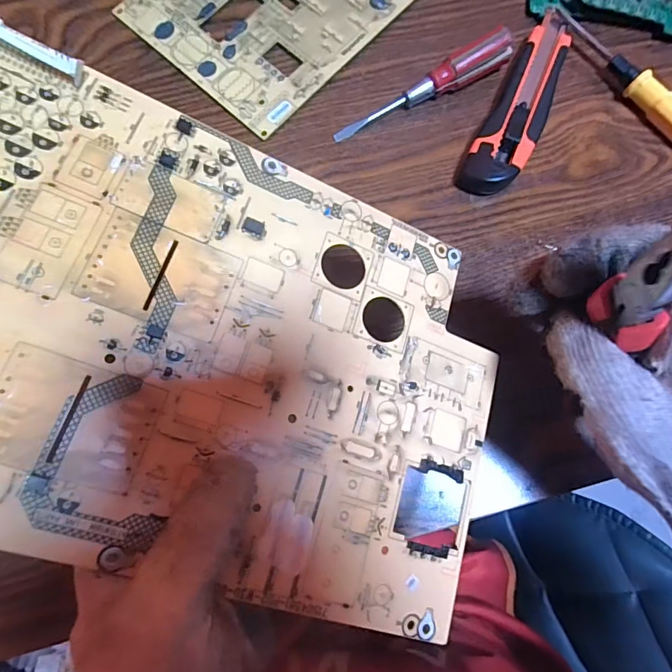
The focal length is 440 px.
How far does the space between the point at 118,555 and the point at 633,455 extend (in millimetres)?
206

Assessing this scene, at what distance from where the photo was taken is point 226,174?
213 millimetres

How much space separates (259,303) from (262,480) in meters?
0.08

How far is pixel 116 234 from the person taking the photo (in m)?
0.19

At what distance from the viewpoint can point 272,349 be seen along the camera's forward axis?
204 mm

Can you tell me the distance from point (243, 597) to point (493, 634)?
1.069 ft

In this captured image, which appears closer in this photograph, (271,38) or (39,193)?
(39,193)

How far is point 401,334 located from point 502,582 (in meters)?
0.35

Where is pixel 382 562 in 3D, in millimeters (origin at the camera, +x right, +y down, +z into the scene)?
(21, 104, 204)

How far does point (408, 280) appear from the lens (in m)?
0.24

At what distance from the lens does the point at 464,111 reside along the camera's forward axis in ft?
1.08

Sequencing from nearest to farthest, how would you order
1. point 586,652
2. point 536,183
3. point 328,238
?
point 328,238 < point 536,183 < point 586,652

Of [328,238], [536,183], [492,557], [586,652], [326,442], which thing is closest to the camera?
[326,442]

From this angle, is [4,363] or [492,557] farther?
[492,557]

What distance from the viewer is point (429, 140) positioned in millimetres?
326

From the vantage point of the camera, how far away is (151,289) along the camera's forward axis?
19.1cm

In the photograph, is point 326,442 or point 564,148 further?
point 564,148

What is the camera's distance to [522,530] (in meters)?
0.55

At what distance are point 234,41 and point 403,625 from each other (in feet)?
1.29

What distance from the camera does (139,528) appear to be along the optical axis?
0.568ft

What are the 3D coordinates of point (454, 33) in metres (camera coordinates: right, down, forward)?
(0.091, -0.233, 0.342)

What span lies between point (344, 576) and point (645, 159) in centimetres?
34.8

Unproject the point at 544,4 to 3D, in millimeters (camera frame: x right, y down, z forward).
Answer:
(160, -255, 341)
